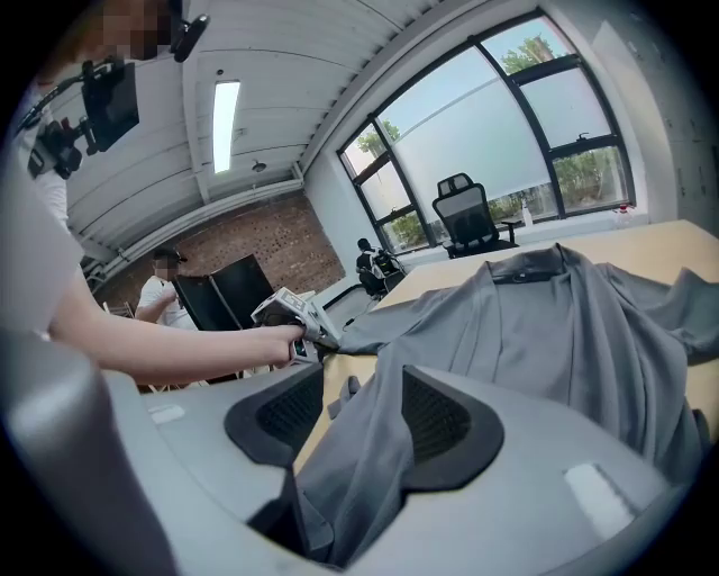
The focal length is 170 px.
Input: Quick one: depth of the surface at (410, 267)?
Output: 2.49 metres.
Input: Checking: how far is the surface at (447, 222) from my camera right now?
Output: 1.45 metres.
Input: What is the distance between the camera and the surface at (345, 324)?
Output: 2.32 metres.
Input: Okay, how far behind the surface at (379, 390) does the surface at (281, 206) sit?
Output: 2.75 metres.
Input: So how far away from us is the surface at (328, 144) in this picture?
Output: 2.23 metres.
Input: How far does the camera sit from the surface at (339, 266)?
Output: 3.68 metres.
